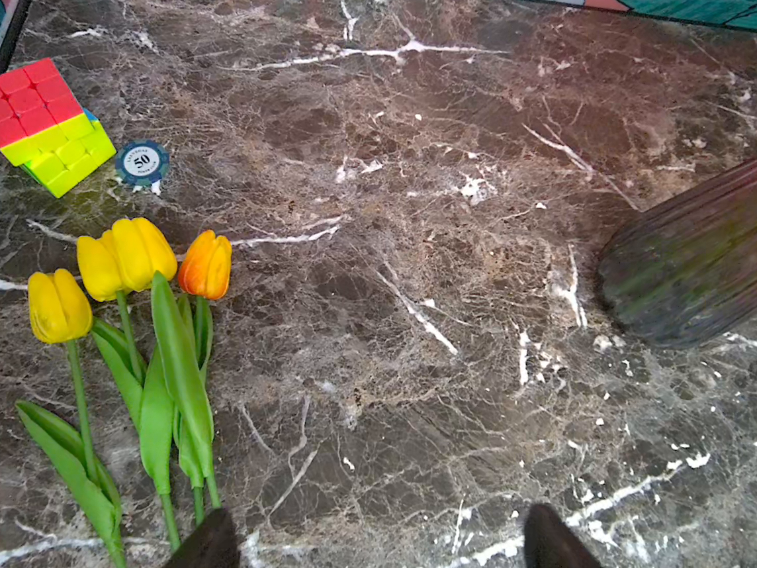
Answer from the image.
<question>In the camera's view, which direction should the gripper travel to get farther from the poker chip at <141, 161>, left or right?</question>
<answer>Right.</answer>
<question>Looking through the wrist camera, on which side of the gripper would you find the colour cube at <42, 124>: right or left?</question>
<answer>Left.</answer>
